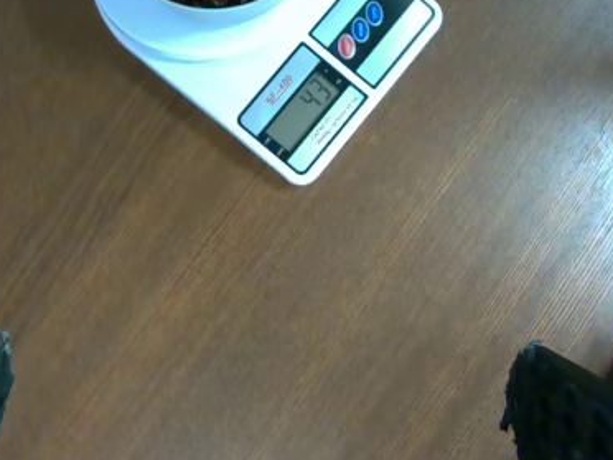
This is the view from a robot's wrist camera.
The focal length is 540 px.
The lateral correction needed for the display located at 305,107 is to the right.
Laterally, the scale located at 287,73 lies away from the gripper tips by 1.3 centimeters right.
